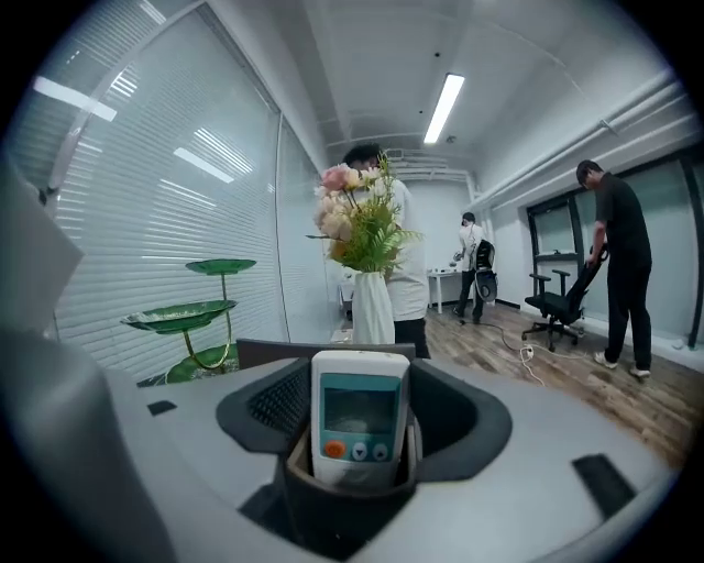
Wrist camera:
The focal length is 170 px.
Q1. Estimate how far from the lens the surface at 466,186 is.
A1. 304.3cm

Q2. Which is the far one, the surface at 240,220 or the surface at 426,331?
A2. the surface at 426,331

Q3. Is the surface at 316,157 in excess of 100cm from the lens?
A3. yes

